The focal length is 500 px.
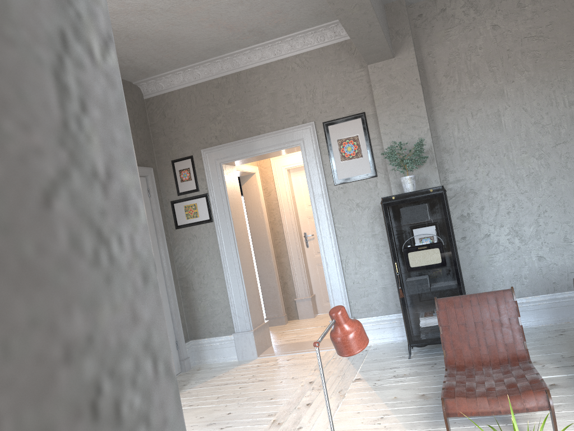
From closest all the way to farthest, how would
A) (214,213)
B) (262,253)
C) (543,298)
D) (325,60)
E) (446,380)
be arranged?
(446,380), (543,298), (325,60), (214,213), (262,253)

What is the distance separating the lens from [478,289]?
4.85 metres

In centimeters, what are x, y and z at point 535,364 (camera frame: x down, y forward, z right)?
(112, 373, 171)

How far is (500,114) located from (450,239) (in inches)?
54.5

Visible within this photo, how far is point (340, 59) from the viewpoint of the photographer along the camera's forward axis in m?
5.15

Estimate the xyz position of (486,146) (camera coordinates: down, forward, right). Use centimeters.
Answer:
(-67, 478, 172)

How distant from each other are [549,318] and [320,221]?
2.39m

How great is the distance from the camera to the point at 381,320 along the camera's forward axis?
16.7ft

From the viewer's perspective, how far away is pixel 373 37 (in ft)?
13.5

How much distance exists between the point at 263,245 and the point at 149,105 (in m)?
2.49

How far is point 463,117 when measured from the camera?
483 centimetres

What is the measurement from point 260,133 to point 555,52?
2.98 metres

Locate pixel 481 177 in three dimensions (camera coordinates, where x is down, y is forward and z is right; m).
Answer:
(-0.37, 4.81, 1.68)

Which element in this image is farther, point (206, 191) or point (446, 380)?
point (206, 191)

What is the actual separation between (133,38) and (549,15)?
3825mm

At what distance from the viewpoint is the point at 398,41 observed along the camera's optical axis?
478cm

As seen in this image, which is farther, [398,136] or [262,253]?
[262,253]

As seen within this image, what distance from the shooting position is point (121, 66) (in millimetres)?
5105

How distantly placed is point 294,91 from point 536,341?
11.0 ft

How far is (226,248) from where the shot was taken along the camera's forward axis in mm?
5565

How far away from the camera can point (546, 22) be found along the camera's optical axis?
4595 mm

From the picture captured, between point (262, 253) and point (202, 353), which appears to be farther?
point (262, 253)

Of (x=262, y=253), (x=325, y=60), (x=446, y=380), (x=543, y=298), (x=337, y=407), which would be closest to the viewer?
(x=446, y=380)
